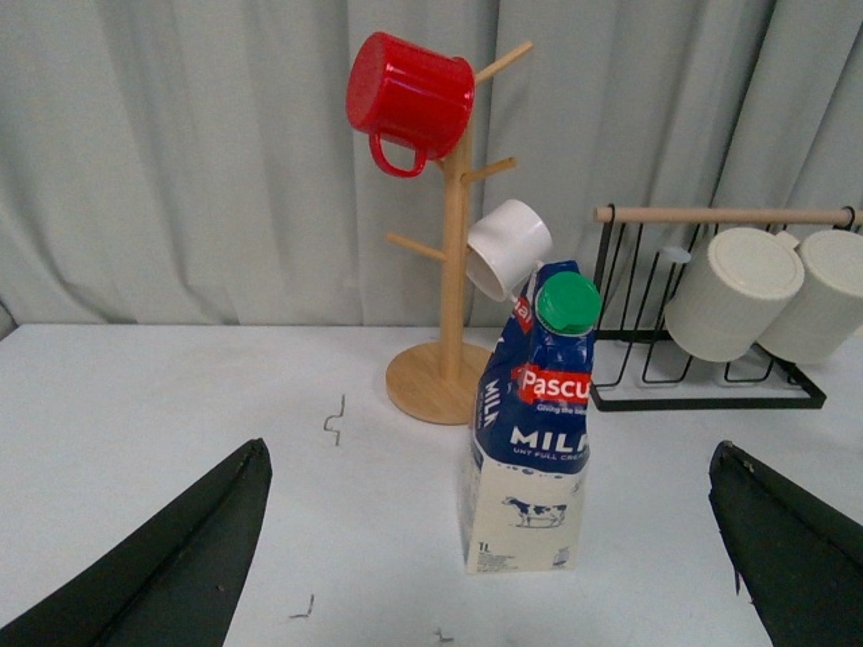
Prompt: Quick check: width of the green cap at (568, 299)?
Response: roughly 3.0 cm

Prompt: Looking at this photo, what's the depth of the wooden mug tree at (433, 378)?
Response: roughly 52.6 cm

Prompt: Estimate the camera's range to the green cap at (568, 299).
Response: roughly 26.5 cm

